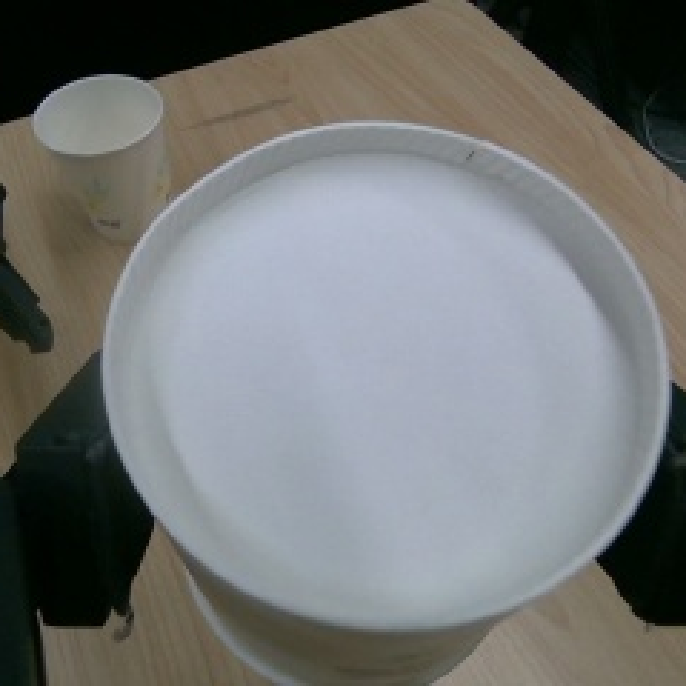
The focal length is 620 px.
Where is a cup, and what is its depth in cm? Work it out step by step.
Position in the image: (98, 121)
Endpoints: (64, 182), (162, 128)
Span in pixels = √((162 − 64)² + (182 − 128)²) = 112 px
Real span ≈ 6.6 cm
Depth = focal length × real span ÷ span in pixels = 620 × 6.6 ÷ 112 = 36.5 cm
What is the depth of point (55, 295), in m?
0.380
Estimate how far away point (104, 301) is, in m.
0.375
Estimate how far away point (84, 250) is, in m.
0.399
